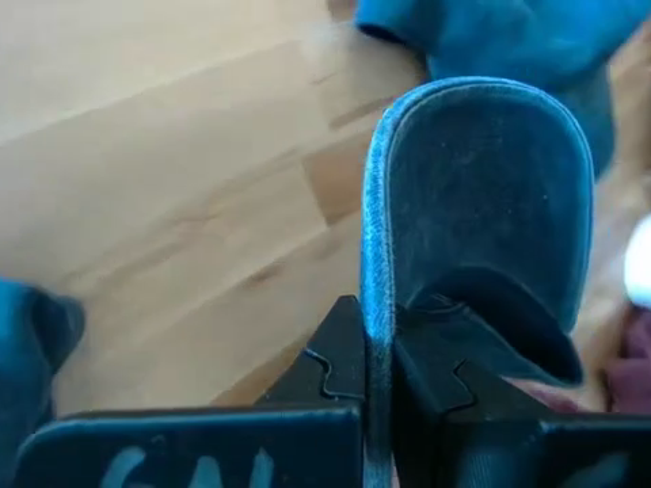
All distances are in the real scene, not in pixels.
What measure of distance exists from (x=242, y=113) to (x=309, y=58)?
4.4 cm

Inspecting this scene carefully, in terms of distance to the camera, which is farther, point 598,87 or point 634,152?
point 634,152

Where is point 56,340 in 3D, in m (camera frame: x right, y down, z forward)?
(-0.085, 0.031, 0.141)

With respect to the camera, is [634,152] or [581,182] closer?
[581,182]

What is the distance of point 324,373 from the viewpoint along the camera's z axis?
6.9 cm

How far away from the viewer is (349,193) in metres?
0.232

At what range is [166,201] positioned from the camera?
7.34 inches

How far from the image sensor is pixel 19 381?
127 millimetres

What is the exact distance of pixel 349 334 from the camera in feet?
0.278

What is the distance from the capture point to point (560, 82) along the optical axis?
230 mm

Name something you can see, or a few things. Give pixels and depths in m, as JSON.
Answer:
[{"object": "brim", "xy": [475, 176], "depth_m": 0.162}]

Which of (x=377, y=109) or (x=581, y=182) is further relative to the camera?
(x=377, y=109)

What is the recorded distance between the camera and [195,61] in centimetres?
18.5

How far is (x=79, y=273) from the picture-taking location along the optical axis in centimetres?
17.4

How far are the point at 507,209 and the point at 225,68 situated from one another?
13.2cm

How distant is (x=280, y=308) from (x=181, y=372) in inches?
2.12

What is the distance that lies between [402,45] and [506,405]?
0.220m

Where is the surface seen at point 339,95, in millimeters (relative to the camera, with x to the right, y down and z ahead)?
(7, -75, 221)
